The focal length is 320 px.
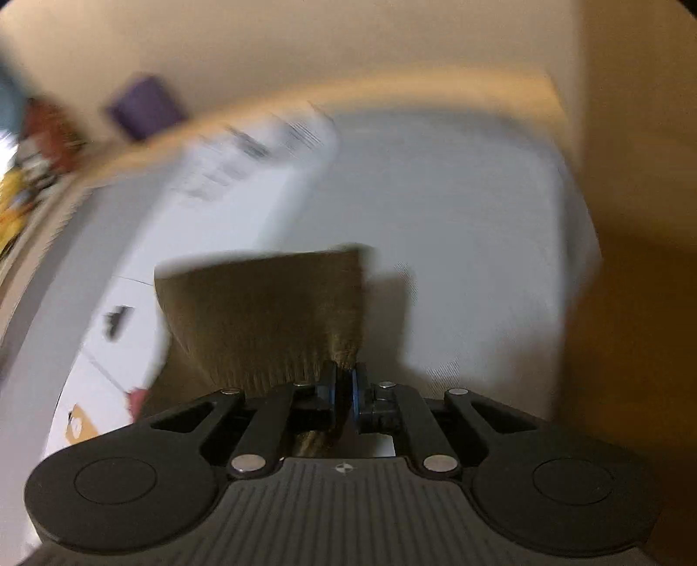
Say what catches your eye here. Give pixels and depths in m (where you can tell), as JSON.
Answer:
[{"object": "white patterned sheet", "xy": [131, 348], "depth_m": 0.332}, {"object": "pants", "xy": [270, 314]}]

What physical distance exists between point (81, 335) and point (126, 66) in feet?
3.706

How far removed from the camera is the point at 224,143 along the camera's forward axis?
50.9 centimetres

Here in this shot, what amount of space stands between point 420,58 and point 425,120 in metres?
0.416

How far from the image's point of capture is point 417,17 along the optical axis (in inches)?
19.62

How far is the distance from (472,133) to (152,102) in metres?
1.152

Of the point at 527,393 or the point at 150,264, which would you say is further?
the point at 150,264

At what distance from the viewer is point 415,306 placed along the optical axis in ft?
0.764

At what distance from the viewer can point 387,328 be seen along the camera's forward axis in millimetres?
231

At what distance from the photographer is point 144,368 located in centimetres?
30.5

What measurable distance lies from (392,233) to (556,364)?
0.170 meters

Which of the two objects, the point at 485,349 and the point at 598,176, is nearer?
the point at 485,349

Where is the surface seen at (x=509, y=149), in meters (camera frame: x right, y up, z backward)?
(0.169, 0.151, -0.284)

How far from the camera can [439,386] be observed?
195mm

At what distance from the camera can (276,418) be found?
7.5 centimetres

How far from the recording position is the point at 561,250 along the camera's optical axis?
0.211 meters

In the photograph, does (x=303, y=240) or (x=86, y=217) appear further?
(x=86, y=217)

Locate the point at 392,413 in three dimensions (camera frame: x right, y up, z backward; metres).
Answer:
(0.013, -0.034, -0.089)
